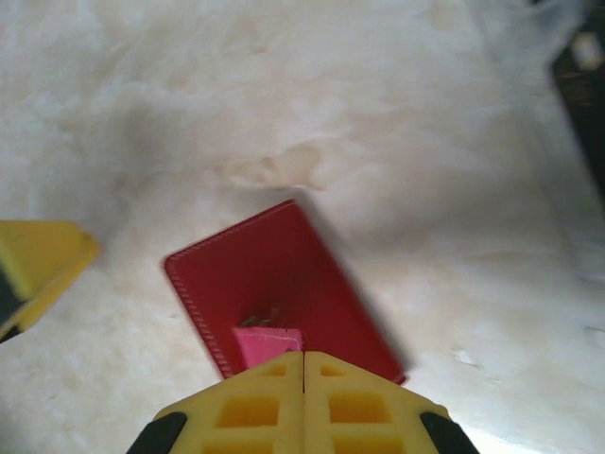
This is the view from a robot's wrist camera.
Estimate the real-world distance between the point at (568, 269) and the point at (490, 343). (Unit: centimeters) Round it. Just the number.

4

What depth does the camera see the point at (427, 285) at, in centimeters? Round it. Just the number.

17

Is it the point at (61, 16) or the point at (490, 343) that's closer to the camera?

point at (490, 343)

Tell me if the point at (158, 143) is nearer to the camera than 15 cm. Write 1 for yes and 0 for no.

0

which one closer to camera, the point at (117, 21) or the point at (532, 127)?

point at (532, 127)

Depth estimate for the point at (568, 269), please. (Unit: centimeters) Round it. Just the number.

15

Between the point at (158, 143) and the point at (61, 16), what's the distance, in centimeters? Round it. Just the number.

18

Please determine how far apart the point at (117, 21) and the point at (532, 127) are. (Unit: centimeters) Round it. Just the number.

30

